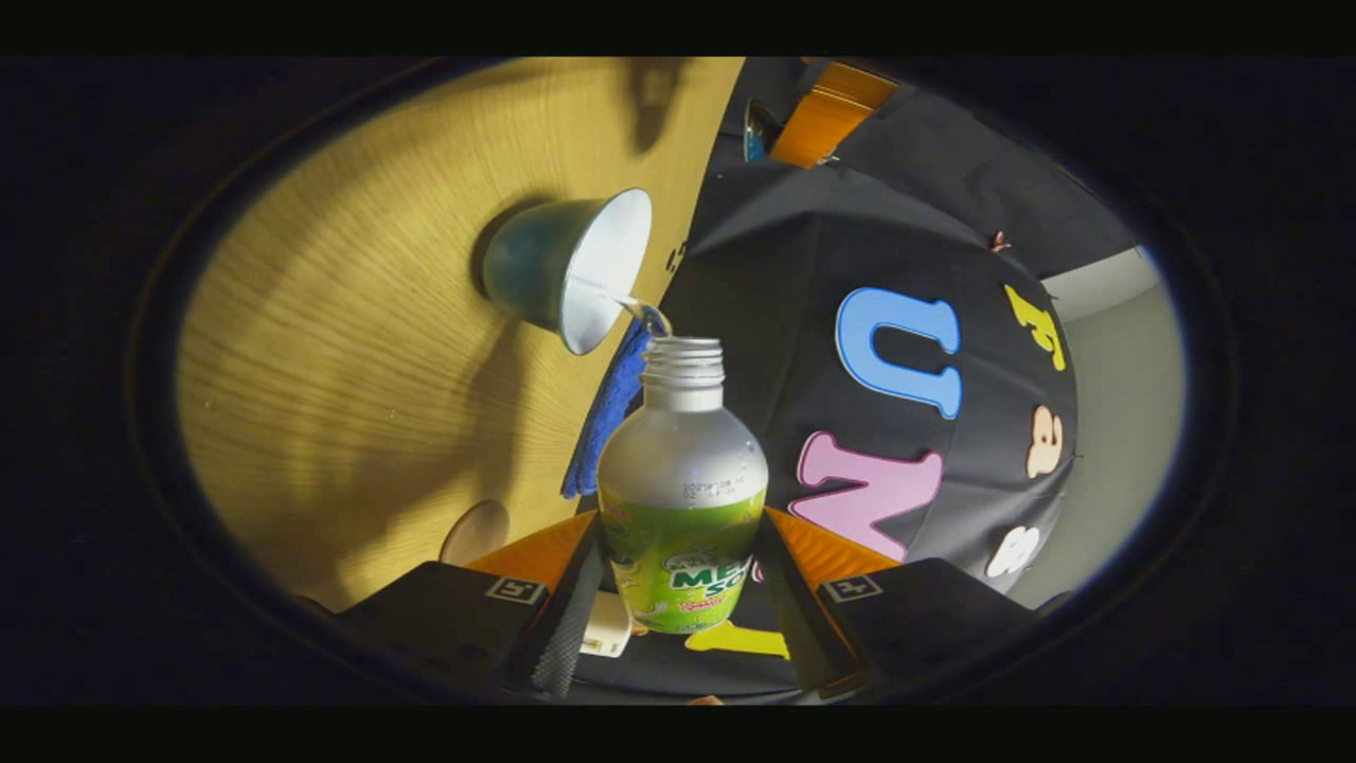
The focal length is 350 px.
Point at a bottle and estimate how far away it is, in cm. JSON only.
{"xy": [680, 462], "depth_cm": 10.7}
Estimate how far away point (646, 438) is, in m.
0.11
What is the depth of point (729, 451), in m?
0.11
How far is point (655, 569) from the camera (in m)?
0.12
